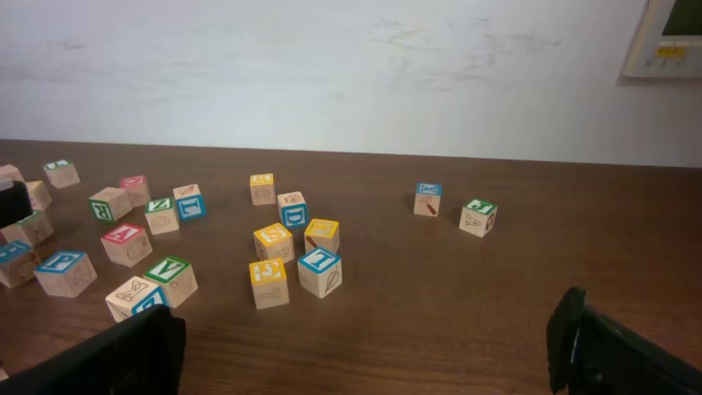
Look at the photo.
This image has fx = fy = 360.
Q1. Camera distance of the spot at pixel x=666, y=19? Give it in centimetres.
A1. 47.2 centimetres.

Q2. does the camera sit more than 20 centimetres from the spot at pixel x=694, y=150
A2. Yes.

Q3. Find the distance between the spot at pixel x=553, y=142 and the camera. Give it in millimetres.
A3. 585 millimetres.

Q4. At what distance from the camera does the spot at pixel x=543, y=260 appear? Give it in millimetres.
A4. 381 millimetres.

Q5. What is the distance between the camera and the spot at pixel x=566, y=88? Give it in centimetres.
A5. 54.0 centimetres.

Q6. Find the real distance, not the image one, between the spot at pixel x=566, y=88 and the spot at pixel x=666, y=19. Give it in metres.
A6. 0.134 metres.

